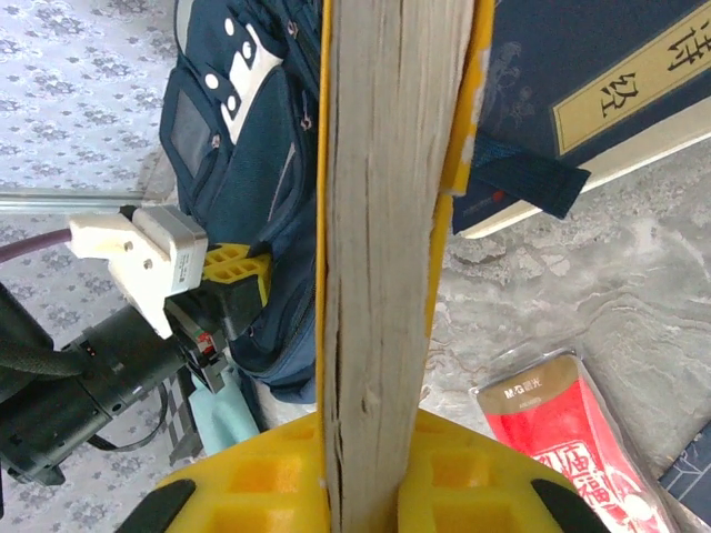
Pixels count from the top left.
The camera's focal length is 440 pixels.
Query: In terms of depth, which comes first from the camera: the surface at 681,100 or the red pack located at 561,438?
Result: surface at 681,100
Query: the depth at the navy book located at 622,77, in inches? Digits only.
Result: 7.8
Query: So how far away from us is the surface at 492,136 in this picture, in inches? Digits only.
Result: 10.1
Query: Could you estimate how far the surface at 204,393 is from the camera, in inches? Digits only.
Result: 21.2
